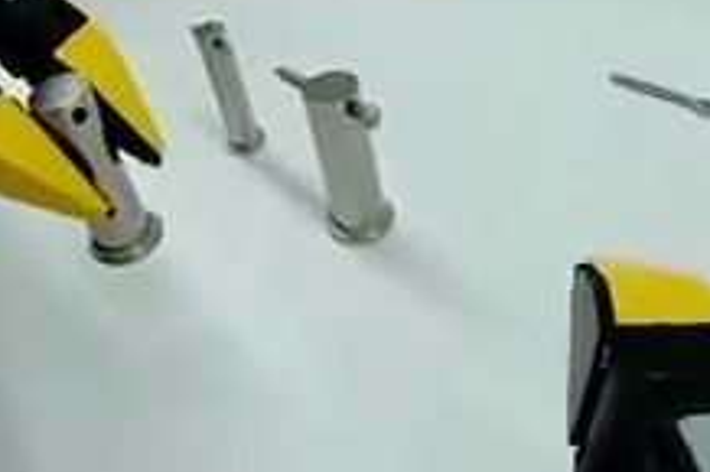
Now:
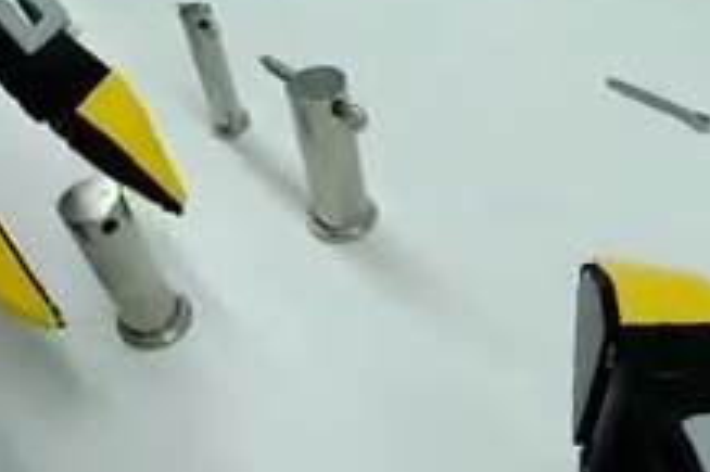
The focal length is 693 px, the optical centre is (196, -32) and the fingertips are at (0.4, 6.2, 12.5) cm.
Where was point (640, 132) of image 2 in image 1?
[643, 122]
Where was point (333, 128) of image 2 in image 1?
[347, 128]
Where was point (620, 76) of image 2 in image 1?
[622, 71]
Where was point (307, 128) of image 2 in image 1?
[322, 132]
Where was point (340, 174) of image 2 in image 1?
[356, 177]
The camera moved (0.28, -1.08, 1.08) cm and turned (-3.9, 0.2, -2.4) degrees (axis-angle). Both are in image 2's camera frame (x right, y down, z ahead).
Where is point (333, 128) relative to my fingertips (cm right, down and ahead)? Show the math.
Match in image 1: (347, 128)
Lens distortion: small
Corrected for the turn = (347, 128) rotated by (3.9, -0.2, 2.4) degrees = (337, 85)
Shift in y = 85 - 128 = -43 px
Pixels from centre = 85 - (-32) = 117 px
Depth = (focal length × move down - pixels from centre × move ahead) / shift = (693 × (-1.08) - 117 × 1.08) / (-43) = (-748.44 - 126.36) / (-43) = -874.8 / (-43) = 20.3 cm
Right of the camera ≈ 4.1 cm
Down from the camera ≈ 4.9 cm
Offset = (right, down, depth) - fingertips = (4.1, 4.9, 20.3) - (0.4, 6.2, 12.5) = (3.7, -1.3, 7.8) cm
Would the fingertips close on that exact spot? no
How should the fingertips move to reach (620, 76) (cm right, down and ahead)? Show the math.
Match in image 1: (622, 71)
Lens distortion: too large to triangulate
Depth ≈ 25.8 cm
Right of the camera ≈ 18.4 cm
Down from the camera ≈ 4.7 cm
Offset = (right, down, depth) - fingertips = (18.4, 4.7, 25.8) - (0.4, 6.2, 12.5) = (18.0, -1.5, 13.3) cm
Would the fingertips close on that exact spot? no
